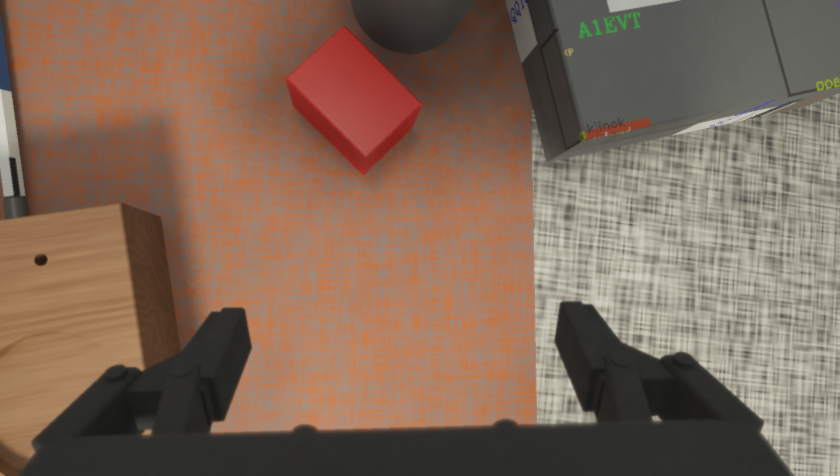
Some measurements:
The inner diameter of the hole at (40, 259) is 4 millimeters.
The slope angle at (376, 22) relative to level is 84 degrees.
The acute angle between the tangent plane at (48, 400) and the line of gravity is 90 degrees.
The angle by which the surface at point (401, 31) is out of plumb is 6 degrees.
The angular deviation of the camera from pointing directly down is 9 degrees.
